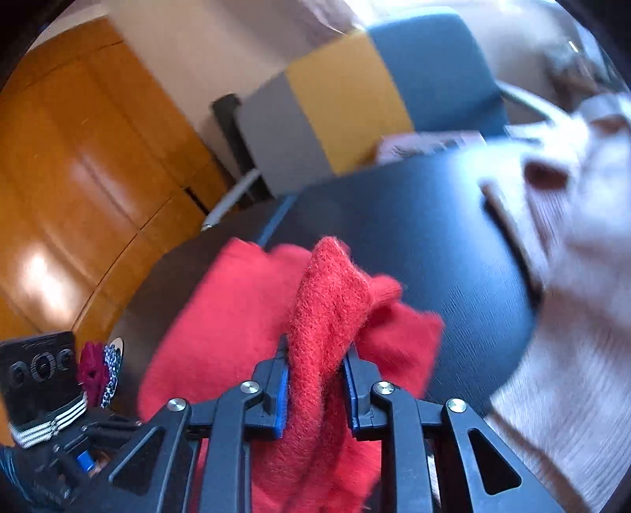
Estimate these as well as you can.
Determine the distance from the black desk @ (425, 221) to the surface at (372, 438). Round it. 0.24 m.
how far is the striped chair @ (355, 98) from the surface at (368, 383) in real life
Round it. 0.84 m.
Tell me the distance between the surface at (514, 311) and the surface at (317, 383). Round it. 0.15 m.
How much distance separates the camera from the black desk @ (425, 221)? Round it. 0.24 m.
